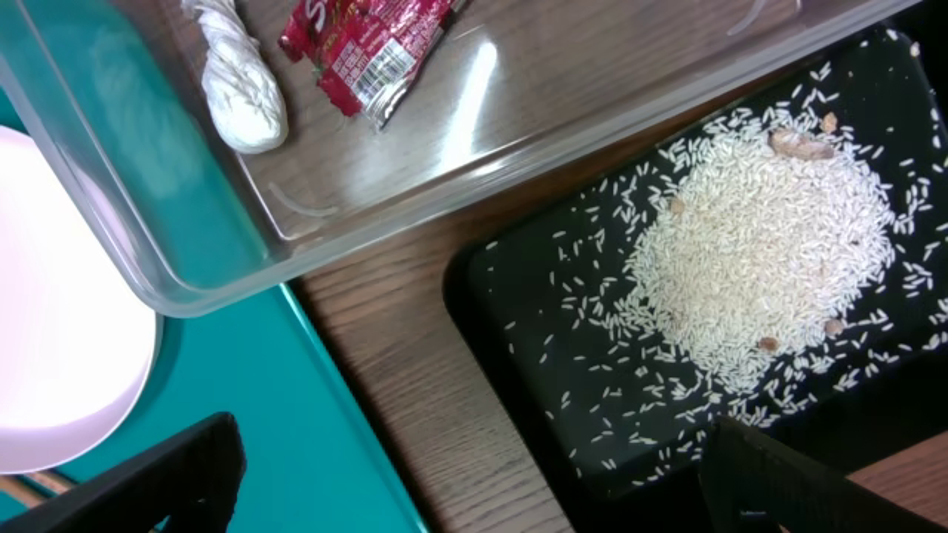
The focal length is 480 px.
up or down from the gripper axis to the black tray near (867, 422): down
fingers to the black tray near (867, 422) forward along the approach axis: 121 mm
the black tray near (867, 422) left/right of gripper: right
